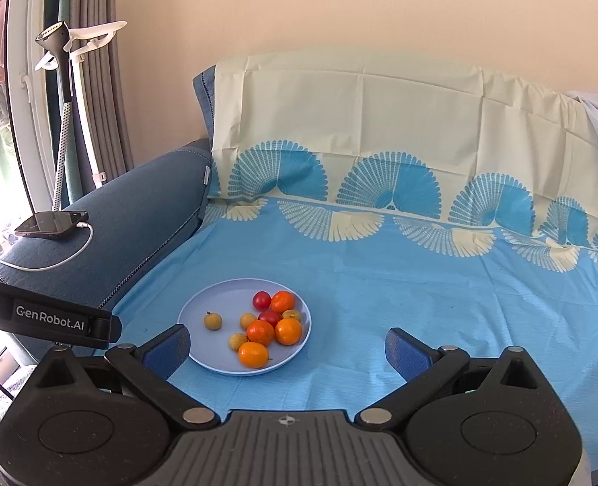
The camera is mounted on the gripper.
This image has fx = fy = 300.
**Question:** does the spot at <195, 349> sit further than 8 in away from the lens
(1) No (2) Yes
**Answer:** (2)

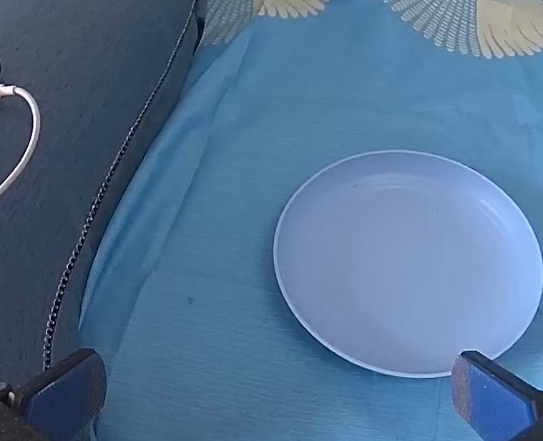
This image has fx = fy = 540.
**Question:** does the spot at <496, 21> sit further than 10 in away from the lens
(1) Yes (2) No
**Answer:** (1)

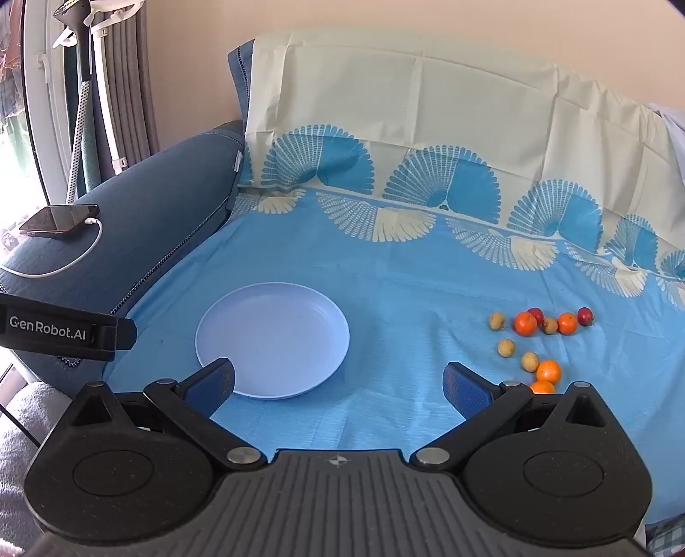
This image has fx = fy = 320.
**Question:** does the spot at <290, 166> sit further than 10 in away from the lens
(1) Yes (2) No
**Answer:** (1)

